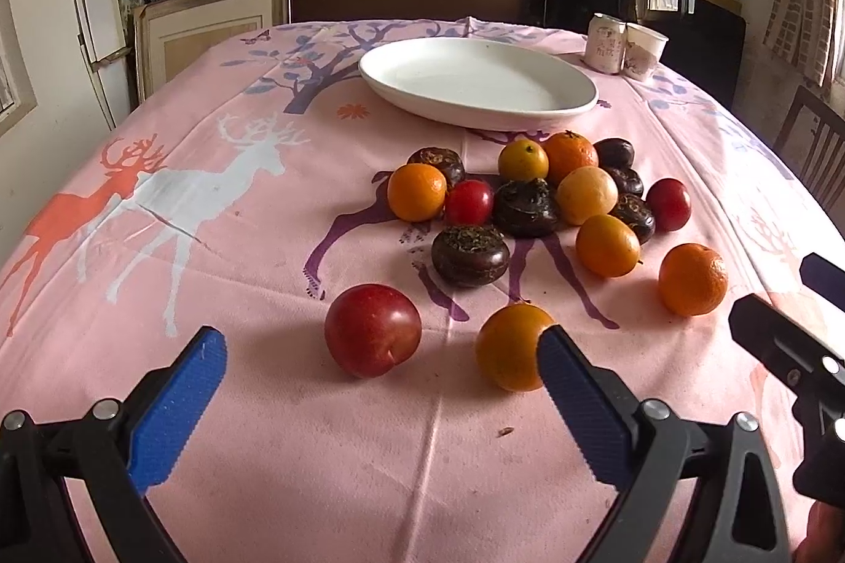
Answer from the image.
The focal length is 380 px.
In the camera image, the apple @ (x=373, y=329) is absent from which side of the orange fruit @ (x=691, y=271): right or left?
right
Starting your eye at the apple in the image and moving it to the orange fruit @ (x=691, y=271), does your gaze move left or right?
right
